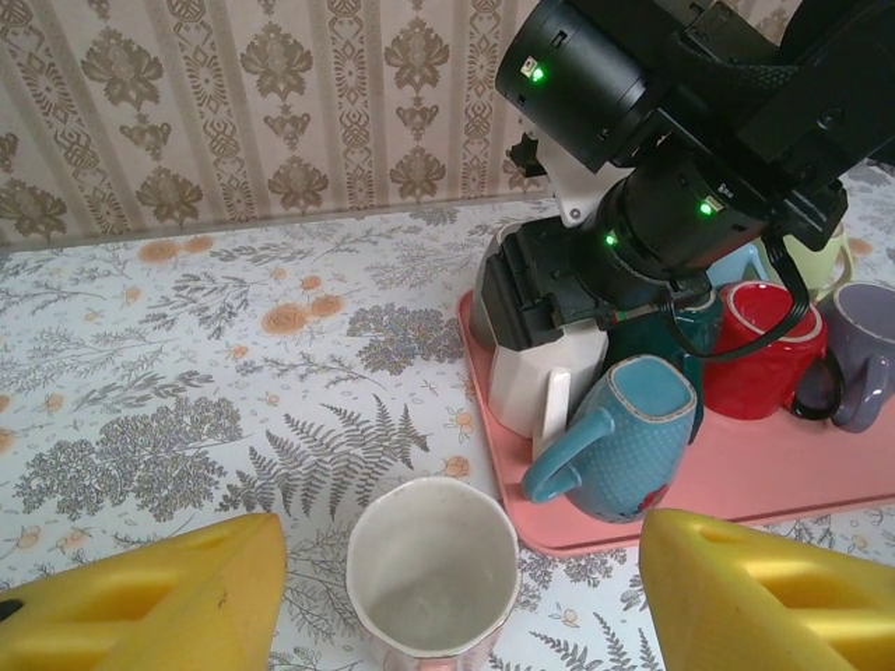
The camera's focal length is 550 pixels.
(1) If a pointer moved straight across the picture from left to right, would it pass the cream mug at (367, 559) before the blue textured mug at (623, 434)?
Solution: yes
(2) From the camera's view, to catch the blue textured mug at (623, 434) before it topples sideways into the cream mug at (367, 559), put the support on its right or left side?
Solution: left
